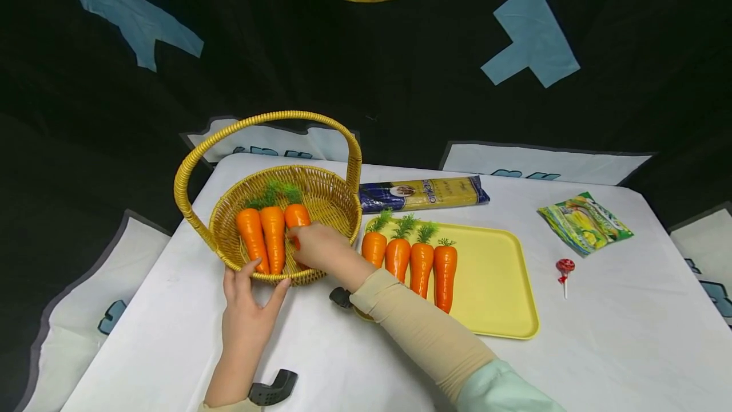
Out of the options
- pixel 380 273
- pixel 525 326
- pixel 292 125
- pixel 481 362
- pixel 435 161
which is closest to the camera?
pixel 481 362

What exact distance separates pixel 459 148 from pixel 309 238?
0.386 metres

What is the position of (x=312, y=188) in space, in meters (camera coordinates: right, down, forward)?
(-0.130, -0.040, 0.587)

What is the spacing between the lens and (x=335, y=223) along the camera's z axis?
1.824 feet

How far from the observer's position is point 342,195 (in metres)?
0.564

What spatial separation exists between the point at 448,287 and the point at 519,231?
229 millimetres

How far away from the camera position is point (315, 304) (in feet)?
1.501

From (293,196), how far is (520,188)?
20.20 inches

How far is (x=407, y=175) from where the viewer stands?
2.184ft

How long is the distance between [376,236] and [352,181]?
4.71 inches

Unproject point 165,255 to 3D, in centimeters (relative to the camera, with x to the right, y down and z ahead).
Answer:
(-37.7, 10.1, 50.3)

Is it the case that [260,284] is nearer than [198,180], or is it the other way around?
[260,284]

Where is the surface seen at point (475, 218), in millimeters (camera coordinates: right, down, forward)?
(218, 31, 594)

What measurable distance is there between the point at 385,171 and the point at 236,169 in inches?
13.43

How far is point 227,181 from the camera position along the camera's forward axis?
1.994ft

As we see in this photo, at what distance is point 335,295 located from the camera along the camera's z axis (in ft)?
1.372

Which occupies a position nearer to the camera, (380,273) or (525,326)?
(380,273)

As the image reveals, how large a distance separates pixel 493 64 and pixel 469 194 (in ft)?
0.886

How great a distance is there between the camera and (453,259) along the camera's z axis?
0.489 metres

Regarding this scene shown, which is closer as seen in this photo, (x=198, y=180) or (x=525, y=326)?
(x=525, y=326)

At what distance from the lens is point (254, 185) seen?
54.1 centimetres

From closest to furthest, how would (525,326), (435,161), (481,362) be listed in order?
(481,362)
(525,326)
(435,161)

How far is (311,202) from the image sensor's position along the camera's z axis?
587 millimetres
